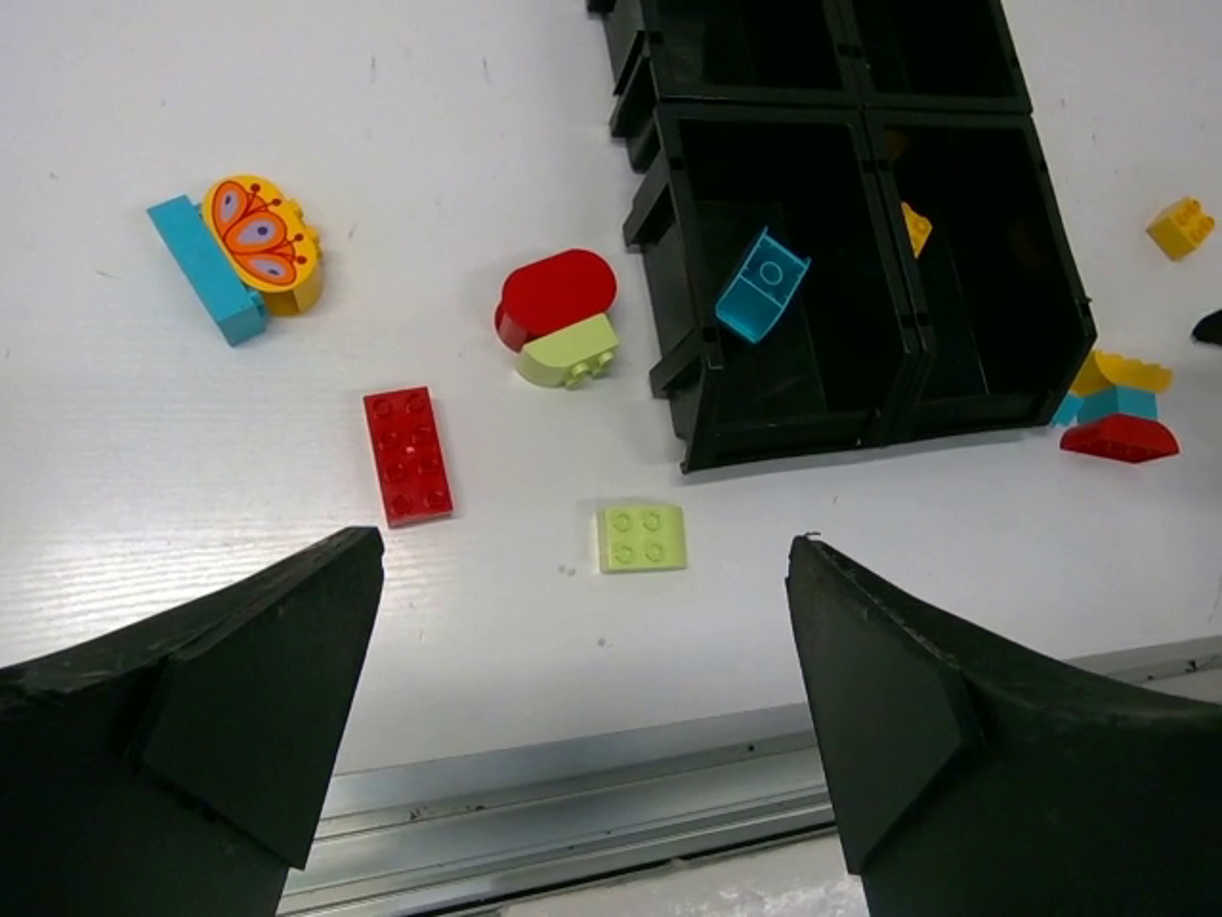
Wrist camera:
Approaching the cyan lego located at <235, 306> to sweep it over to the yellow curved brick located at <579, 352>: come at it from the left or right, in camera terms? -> left
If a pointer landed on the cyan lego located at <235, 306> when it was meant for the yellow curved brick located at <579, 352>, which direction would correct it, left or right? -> right
